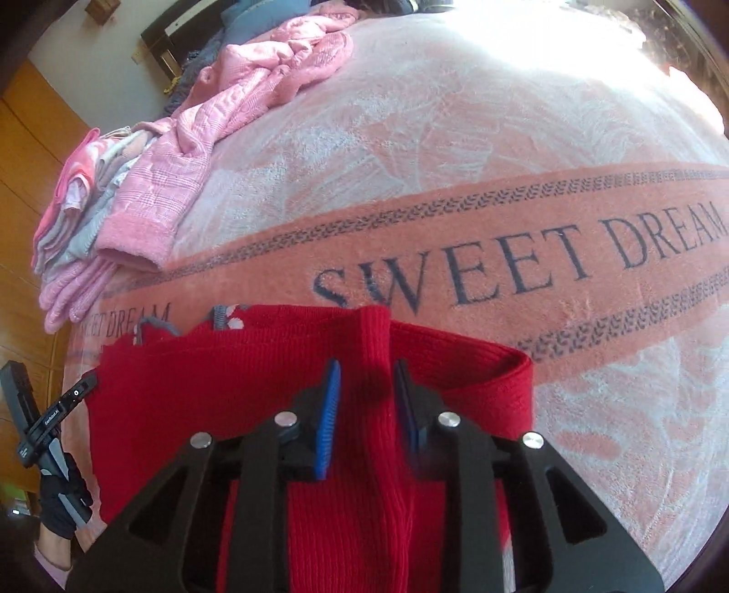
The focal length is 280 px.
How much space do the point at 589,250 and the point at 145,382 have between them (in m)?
0.35

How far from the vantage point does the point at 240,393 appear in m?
0.15

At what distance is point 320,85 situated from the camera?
34.1cm

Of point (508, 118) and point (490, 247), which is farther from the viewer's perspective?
point (508, 118)

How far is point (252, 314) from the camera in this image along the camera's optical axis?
0.18 meters

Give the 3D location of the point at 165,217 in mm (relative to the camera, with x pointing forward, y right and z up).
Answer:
(256, -236, 96)

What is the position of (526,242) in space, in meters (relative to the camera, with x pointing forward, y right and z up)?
(0.152, 0.101, 0.035)

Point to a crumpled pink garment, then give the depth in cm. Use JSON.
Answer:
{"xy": [255, 81], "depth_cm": 36.9}

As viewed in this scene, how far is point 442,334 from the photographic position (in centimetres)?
14.1

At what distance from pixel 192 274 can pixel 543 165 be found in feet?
1.09

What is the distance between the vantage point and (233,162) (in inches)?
12.25

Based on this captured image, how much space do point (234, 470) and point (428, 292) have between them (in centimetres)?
13.4

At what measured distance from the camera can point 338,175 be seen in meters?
0.23

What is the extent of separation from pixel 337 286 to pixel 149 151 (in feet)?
1.18

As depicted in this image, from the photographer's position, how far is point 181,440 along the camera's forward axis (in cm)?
15.4

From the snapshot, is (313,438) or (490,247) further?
(490,247)

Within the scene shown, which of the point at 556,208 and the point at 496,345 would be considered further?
the point at 556,208

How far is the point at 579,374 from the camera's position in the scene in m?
0.11
